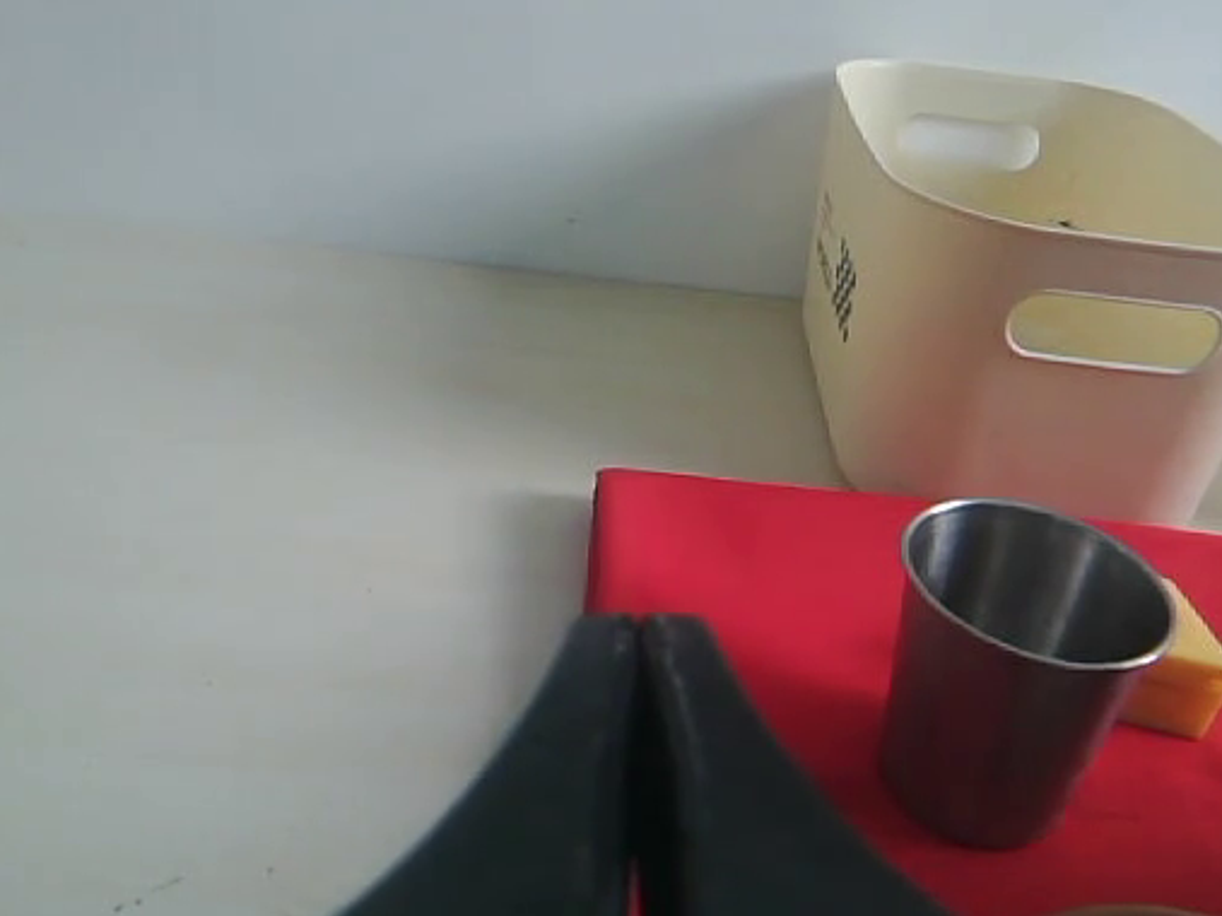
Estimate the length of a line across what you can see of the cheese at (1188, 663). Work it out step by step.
Real size: about 4.0 cm
Edges: (1168, 733), (1202, 617)
Size in pixels = sqrt((1202 - 1168)^2 + (733 - 617)^2) = 121 px
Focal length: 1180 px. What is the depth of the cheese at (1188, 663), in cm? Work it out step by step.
Depth = focal length * real size / size in pixels = 1180 * 4.0 / 121 = 39.0 cm
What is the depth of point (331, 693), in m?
0.395
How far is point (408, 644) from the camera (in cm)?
41.8
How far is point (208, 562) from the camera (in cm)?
44.5
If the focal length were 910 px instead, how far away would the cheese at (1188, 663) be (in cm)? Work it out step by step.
Depth = focal length * real size / size in pixels = 910 * 4.0 / 121 = 30.1 cm
